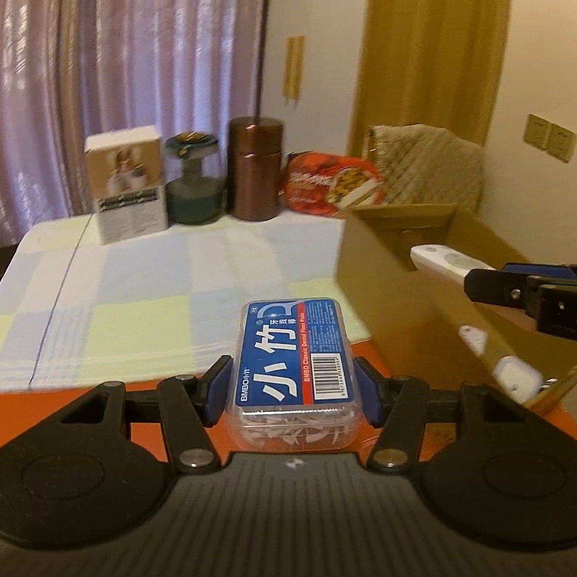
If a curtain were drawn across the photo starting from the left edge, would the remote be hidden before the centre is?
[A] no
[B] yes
A
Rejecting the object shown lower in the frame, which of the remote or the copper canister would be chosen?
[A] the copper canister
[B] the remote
A
